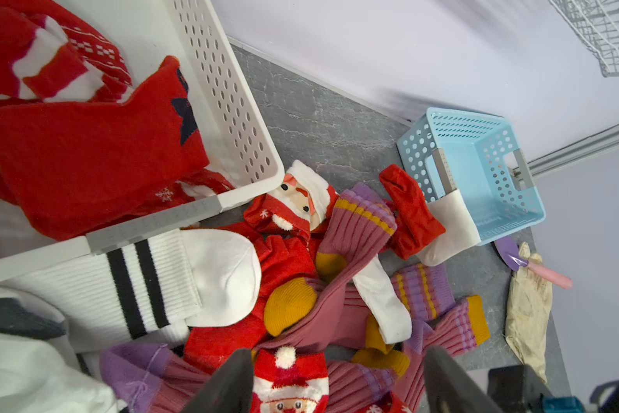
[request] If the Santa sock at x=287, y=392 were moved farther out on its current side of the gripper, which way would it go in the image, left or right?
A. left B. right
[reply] A.
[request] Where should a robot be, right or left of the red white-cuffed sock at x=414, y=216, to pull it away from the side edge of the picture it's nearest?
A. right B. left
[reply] B.
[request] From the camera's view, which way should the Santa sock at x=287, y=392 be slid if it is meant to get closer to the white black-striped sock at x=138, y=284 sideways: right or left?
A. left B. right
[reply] A.
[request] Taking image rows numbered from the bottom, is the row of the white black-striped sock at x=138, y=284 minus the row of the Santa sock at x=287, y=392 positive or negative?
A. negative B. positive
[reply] B.
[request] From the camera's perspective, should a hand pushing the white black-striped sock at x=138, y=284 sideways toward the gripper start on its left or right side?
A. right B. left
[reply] B.
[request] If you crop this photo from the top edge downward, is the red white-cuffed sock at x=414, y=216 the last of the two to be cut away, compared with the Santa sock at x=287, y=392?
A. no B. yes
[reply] A.
